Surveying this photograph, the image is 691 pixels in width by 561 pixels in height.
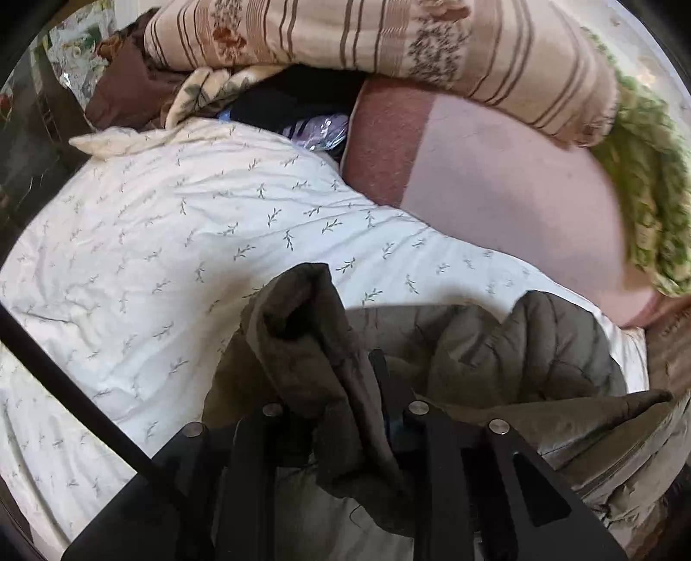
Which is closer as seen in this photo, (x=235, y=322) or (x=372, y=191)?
(x=235, y=322)

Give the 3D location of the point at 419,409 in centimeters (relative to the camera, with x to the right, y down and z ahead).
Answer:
(2.4, 3.8, 7.6)

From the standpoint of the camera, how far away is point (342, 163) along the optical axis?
1.311 ft

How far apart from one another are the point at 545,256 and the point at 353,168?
343mm

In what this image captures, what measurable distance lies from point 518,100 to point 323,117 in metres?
0.30

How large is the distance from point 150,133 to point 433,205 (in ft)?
1.56

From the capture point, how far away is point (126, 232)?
266 millimetres

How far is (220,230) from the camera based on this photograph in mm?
286

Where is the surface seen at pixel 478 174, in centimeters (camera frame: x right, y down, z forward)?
(18.2, -15.6, 30.3)

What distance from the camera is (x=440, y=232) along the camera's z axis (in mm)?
370

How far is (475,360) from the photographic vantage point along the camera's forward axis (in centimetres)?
20.3

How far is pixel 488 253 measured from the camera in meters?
0.37

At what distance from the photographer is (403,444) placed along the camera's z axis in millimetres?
67

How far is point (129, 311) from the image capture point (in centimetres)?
22.3

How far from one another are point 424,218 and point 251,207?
24.3 centimetres

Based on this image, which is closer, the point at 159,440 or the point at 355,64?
the point at 159,440

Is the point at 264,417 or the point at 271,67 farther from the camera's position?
the point at 271,67

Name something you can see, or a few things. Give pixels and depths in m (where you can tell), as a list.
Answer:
- pink blanket roll (496,181): 0.301 m
- striped cushion (388,47)
- olive quilted jacket (539,353): 0.195 m
